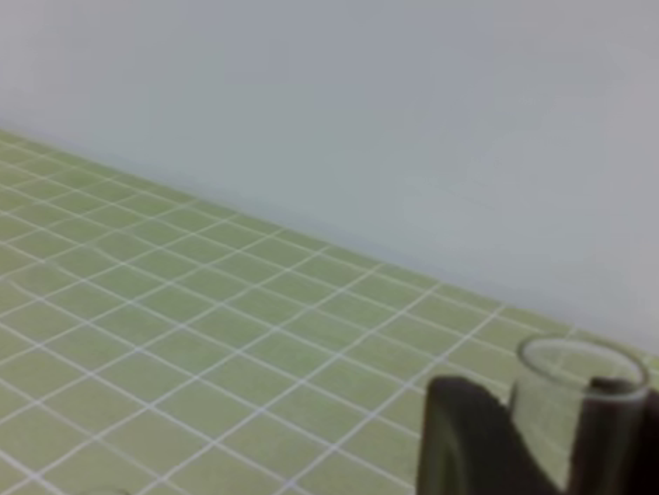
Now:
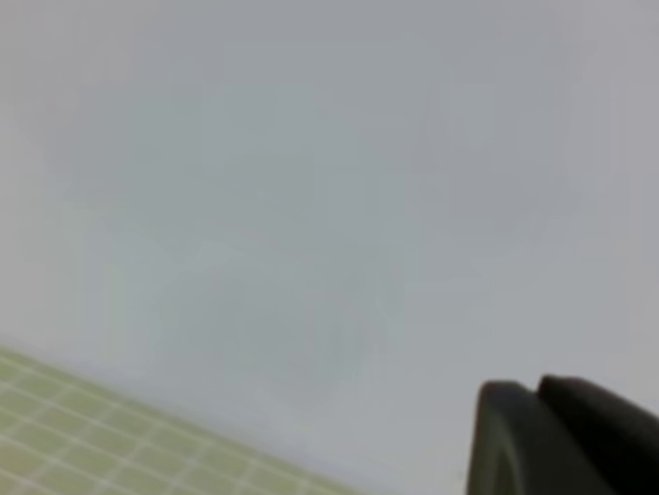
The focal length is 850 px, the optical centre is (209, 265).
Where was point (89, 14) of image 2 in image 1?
out of view
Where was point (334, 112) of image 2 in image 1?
out of view
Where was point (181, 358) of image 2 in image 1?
out of view
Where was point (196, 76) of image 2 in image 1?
out of view
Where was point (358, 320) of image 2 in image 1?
out of view
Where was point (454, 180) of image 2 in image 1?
out of view
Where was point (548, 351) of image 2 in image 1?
out of view
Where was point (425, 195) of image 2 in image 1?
out of view
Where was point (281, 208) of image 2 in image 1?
out of view
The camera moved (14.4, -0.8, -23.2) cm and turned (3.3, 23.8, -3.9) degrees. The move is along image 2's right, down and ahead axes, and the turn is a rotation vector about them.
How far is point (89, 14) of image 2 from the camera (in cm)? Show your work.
Same point in image 1: out of view, so can't triangulate
Depth ≈ 67.3 cm
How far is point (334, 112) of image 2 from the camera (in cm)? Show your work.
Same point in image 1: out of view, so can't triangulate
Depth ≈ 62.9 cm
